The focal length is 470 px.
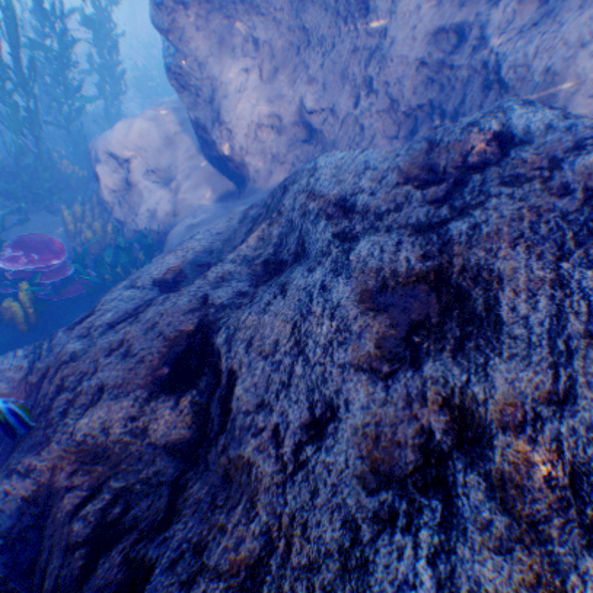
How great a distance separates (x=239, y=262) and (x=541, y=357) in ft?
9.36

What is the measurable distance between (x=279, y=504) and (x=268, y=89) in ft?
24.3

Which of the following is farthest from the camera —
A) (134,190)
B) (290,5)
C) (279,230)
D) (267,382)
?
(134,190)

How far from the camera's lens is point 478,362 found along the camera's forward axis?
7.72 ft

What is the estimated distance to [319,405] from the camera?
2.58 m

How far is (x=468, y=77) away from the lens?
20.6 ft

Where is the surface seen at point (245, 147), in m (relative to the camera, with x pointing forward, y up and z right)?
(8.17, 2.62, -0.89)

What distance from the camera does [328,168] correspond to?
4.77 m

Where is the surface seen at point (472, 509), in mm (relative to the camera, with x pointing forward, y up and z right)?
(1949, -887, 740)

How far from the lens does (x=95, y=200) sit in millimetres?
10613

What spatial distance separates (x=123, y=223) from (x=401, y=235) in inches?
310

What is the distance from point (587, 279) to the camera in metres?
2.34

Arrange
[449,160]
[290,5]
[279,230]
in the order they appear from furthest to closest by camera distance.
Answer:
1. [290,5]
2. [279,230]
3. [449,160]

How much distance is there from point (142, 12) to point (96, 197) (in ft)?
72.9

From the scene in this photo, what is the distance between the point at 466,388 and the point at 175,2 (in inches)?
326

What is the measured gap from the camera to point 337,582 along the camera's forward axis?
1.88 meters

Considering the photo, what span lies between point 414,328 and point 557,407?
0.83 metres

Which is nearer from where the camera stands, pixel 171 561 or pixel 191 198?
pixel 171 561

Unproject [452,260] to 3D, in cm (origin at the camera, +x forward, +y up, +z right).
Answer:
(280, 22, 95)

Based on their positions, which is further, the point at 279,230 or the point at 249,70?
the point at 249,70

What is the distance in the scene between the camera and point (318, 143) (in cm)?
808

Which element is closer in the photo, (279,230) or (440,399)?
(440,399)

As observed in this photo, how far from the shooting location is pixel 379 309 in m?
2.90
